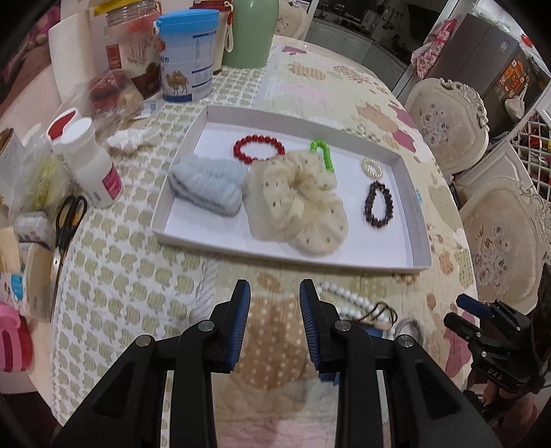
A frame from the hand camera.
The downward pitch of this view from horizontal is 61°.
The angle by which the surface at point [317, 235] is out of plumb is 66°.
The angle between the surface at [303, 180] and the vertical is 86°.
